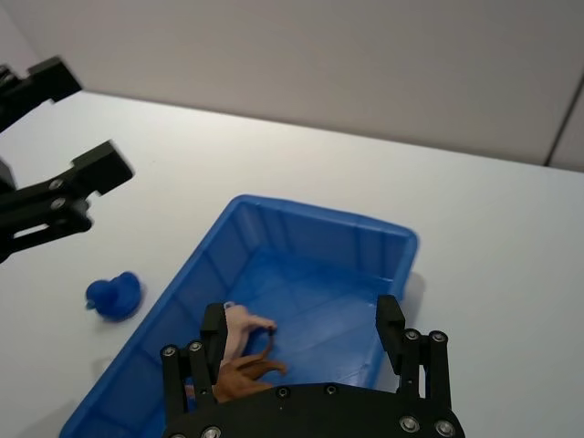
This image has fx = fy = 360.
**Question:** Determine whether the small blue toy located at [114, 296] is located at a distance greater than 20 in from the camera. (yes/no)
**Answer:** no

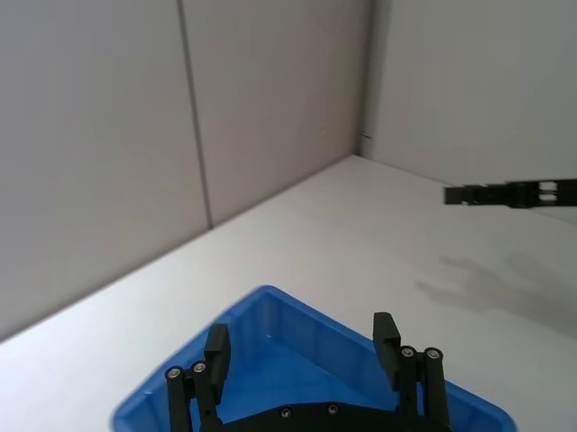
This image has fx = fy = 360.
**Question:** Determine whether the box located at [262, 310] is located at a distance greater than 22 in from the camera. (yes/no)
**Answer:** no

